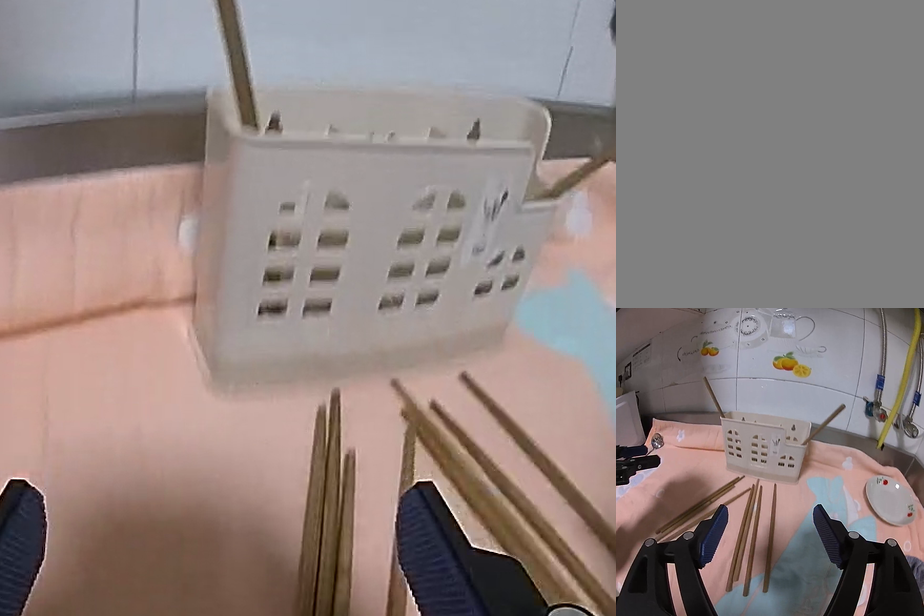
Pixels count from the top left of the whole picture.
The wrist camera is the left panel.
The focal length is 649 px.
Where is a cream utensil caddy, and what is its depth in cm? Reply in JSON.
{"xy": [371, 246], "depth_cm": 28.7}
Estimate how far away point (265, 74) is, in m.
0.363
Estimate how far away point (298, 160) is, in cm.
25.1
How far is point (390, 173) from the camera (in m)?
0.262
